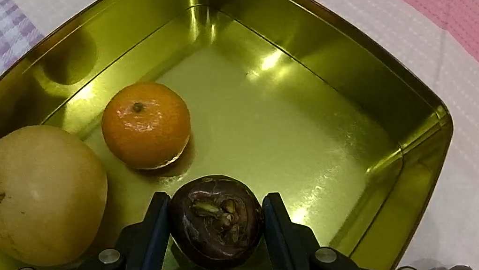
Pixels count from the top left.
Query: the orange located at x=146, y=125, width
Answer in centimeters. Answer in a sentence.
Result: The width across the orange located at x=146, y=125 works out to 4.1 centimeters.
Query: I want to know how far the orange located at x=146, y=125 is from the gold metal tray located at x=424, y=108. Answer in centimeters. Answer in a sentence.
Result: distance from the orange located at x=146, y=125 to the gold metal tray located at x=424, y=108 is roughly 13.1 centimeters
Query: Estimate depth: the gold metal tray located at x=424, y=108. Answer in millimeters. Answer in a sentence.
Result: The z-distance from the camera to the gold metal tray located at x=424, y=108 is 113 millimeters.
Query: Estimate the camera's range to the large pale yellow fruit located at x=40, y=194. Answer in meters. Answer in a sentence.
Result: The large pale yellow fruit located at x=40, y=194 sits 0.094 meters from the camera.
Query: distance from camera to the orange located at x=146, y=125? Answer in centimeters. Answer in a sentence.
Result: The camera is separated from the orange located at x=146, y=125 by 12.0 centimeters.
